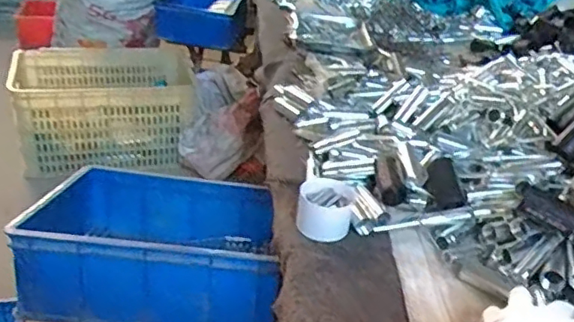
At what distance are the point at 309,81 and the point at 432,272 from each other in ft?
1.524

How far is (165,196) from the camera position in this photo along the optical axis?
3.509 feet

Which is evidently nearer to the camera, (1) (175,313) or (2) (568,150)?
(2) (568,150)

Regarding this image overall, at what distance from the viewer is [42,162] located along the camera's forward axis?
1.652 meters

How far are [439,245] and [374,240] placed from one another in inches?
3.00

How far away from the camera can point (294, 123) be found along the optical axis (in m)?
0.907

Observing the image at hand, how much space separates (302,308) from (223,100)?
139.6cm

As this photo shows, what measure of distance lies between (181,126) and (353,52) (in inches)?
27.86

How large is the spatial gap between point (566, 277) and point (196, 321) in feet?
1.726

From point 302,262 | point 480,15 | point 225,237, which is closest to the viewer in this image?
point 302,262

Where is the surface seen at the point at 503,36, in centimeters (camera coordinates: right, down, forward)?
(52.5, -30.4, 139.0)

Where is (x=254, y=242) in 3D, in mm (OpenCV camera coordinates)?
(-60, 154, 1090)

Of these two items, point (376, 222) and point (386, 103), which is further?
point (386, 103)

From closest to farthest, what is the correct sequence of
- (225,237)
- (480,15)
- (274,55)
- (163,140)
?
(225,237) → (274,55) → (480,15) → (163,140)

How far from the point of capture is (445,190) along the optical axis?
0.722 meters

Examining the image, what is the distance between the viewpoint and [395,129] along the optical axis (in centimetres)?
83.1

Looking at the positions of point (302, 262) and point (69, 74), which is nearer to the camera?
point (302, 262)

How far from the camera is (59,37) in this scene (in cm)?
207.1

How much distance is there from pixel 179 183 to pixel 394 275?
0.549 meters

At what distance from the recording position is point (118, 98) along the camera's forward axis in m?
1.617

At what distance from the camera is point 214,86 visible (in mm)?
1918

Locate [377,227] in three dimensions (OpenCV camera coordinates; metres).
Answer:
(0.109, 0.080, 0.693)

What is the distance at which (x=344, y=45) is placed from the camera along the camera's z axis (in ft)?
4.066
